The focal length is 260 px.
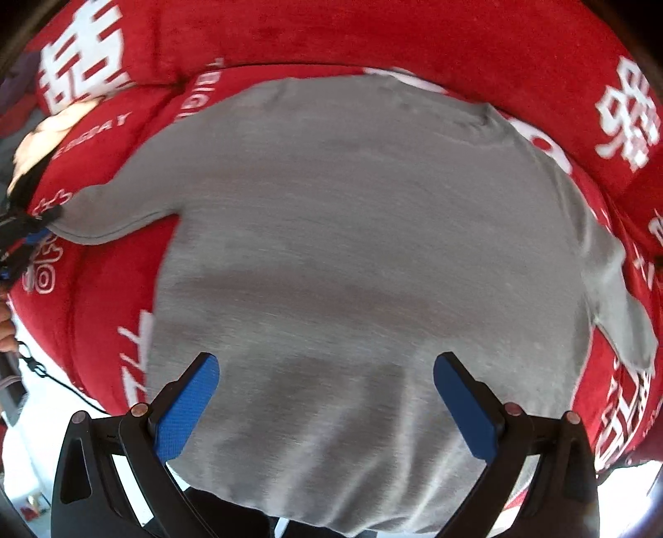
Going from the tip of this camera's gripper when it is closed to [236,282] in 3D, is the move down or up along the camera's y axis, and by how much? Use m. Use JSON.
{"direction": "up", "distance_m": 0.037}

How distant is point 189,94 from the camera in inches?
9.74

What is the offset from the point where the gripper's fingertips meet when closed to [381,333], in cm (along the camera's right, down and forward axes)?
(3.6, -0.2, 3.8)

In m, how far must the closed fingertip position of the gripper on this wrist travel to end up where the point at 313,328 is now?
0.041

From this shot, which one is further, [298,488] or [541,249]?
[541,249]

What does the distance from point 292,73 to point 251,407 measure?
0.353 meters

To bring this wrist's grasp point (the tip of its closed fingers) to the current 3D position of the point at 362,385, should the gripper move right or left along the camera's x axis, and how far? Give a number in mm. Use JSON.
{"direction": "right", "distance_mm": 23}

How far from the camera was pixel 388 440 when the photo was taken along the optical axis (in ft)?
0.508

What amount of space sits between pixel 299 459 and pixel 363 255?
16.1 centimetres

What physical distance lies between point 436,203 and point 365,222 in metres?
0.064

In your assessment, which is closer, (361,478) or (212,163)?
(361,478)

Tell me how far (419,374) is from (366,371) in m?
0.038

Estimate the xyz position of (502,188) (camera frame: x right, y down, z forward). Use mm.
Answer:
(171, -92, 192)

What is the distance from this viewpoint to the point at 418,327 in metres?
0.168

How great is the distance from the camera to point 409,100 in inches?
8.42

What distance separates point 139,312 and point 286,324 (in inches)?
5.78

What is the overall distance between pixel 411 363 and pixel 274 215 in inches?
5.76

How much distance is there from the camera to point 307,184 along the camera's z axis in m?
0.190

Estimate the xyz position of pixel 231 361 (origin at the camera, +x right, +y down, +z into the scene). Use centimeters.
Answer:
(-6.8, 5.6, 16.8)

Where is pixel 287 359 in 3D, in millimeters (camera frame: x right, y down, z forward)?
(-26, 52, 166)

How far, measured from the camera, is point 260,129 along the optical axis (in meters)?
0.203

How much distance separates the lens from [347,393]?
162mm

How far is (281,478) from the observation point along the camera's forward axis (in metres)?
0.155

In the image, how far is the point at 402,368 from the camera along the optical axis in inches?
6.42
